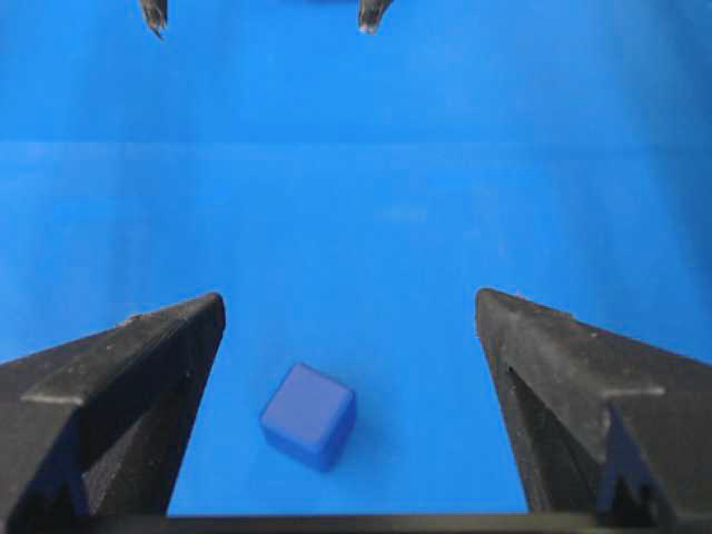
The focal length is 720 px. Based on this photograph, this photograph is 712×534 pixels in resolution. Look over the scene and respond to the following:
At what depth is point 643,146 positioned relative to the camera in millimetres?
525

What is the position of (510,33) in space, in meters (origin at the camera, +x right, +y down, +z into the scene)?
(0.129, -0.198, 0.585)

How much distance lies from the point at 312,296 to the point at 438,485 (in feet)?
0.457

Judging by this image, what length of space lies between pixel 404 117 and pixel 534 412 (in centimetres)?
43.6

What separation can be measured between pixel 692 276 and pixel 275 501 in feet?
0.985

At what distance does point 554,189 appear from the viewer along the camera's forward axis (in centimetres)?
50.5

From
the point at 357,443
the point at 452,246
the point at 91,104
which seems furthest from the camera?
the point at 91,104

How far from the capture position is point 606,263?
1.555 feet

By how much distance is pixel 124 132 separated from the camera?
1.732ft

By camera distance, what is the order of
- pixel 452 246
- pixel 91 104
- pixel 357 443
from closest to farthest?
pixel 357 443, pixel 452 246, pixel 91 104

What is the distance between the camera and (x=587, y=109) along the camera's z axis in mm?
543

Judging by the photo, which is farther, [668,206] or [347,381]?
[668,206]

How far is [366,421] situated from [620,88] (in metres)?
0.333

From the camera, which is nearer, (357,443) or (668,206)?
(357,443)

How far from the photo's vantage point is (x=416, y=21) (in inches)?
23.46

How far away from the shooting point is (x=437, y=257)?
0.474 meters

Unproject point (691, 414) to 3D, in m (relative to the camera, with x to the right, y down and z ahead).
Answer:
(0.038, 0.015, 0.081)

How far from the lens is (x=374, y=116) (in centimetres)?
54.1

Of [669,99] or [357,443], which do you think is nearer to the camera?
[357,443]

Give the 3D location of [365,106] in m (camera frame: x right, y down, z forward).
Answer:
(0.011, -0.130, 0.547)

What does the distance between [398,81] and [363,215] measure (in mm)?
132

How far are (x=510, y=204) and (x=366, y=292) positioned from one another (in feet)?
0.402

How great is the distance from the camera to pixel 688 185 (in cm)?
50.8
